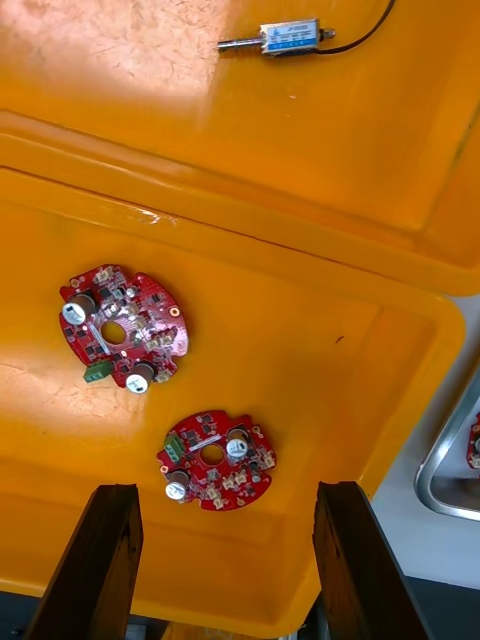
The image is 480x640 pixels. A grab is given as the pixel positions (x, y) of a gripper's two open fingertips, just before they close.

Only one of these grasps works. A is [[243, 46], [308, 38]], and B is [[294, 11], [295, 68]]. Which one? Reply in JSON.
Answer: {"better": "B", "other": "too_narrow"}

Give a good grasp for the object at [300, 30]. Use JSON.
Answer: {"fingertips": [[275, 3], [275, 79]]}

